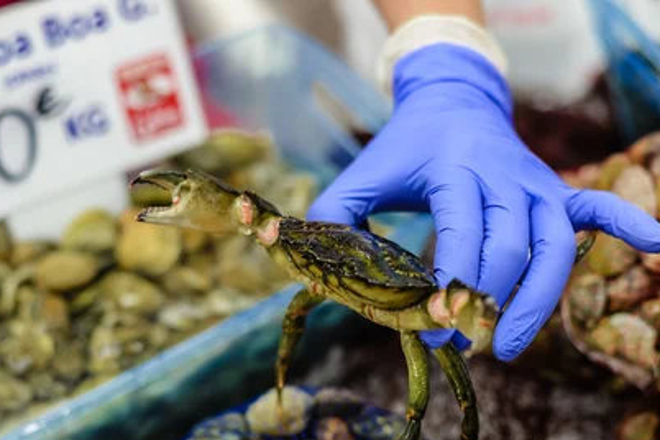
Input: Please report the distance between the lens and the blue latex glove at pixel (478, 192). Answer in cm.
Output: Roughly 78.4 cm from the viewpoint.
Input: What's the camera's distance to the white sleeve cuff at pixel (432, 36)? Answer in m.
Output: 0.903 m, roughly.
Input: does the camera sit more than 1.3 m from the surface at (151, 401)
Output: no
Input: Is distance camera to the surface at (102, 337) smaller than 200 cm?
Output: yes
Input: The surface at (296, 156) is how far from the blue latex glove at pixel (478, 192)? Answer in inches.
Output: Roughly 15.6 in in a straight line.
